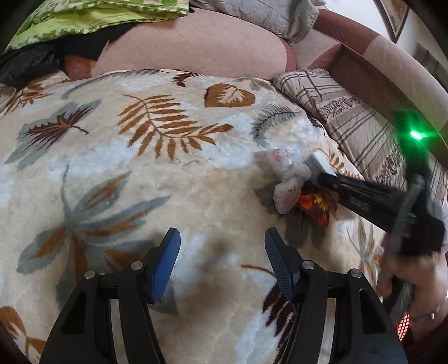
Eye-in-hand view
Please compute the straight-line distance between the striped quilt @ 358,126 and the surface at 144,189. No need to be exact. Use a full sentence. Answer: Measured in 3D, the distance from the striped quilt @ 358,126 to the surface at 144,189 is 587 mm.
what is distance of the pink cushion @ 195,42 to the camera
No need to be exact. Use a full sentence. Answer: The pink cushion @ 195,42 is at a depth of 327 mm.
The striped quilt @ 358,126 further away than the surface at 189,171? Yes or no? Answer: Yes.
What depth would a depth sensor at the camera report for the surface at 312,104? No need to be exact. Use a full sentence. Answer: The distance from the camera to the surface at 312,104 comes out to 424 mm.
